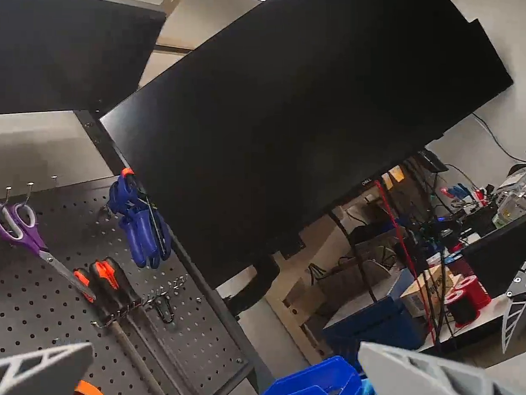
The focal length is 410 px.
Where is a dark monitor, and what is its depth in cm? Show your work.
Pixel: (360, 63)
Edge pixels: (157, 204), (449, 0)
Size in pixels = sqrt((449 - 157)^2 + (204 - 0)^2) = 356 px
True size: about 60.0 cm
Depth = focal length * true size / size in pixels = 410 * 60.0 / 356 = 69.1 cm
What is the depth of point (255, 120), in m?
0.675
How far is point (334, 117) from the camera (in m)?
0.663
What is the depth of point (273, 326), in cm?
118.5
